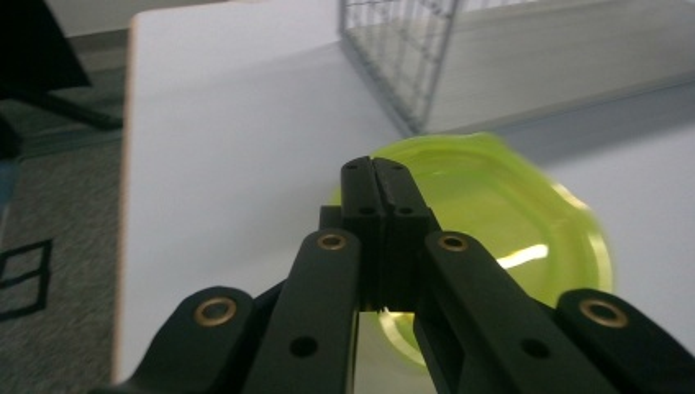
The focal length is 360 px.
Is it the case that the spot at pixel (x=258, y=240) is closer to the camera than the spot at pixel (x=422, y=291)? Write 1 for yes and 0 for no. 0
What depth does the camera see the spot at pixel (x=467, y=81) at? 274 mm
Between the spot at pixel (x=220, y=197) and the spot at pixel (x=397, y=294), what's closest to the camera? The spot at pixel (x=397, y=294)
Please verify whether the lens is less than 200 mm from the spot at pixel (x=351, y=66). Write 1 for yes and 0 for no. 0
distance from camera to the spot at pixel (x=408, y=283)? 87 mm
